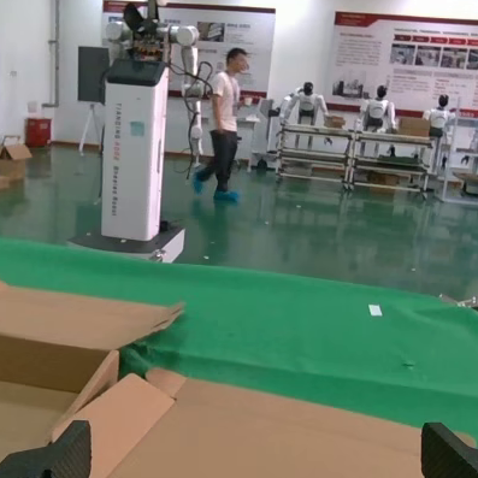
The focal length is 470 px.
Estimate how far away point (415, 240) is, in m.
4.059
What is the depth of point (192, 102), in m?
2.801
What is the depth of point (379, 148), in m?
6.085
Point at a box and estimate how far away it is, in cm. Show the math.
Position in the image: (412, 127)
Endpoints: (398, 125), (428, 128)
Size in pixels = sqrt((428 - 398)**2 + (128 - 125)**2) = 30 px
Actual size ~ 37.6 cm
Depth = focal length * actual size / size in pixels = 470 * 37.6 / 30 = 589.1 cm
